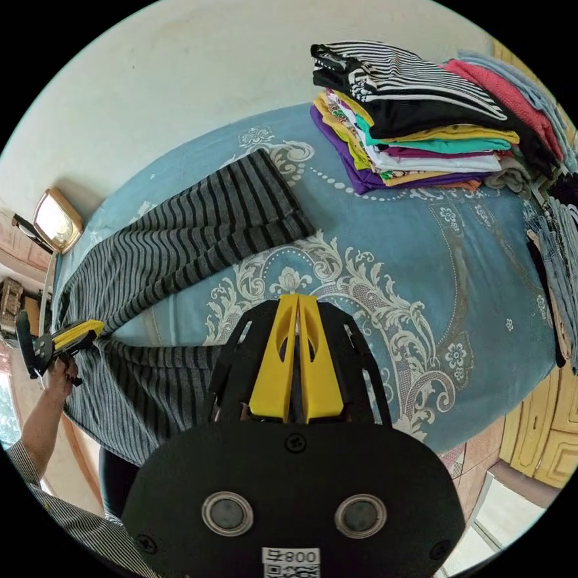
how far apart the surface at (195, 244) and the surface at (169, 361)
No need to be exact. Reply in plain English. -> Taking depth into account, the surface at (195, 244) and the surface at (169, 361) are 9 inches apart.
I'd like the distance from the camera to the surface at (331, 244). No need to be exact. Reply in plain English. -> The estimated depth of the surface at (331, 244) from the camera is 12 inches.
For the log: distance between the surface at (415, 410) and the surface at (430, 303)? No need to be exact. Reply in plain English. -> The Euclidean distance from the surface at (415, 410) to the surface at (430, 303) measures 7 inches.
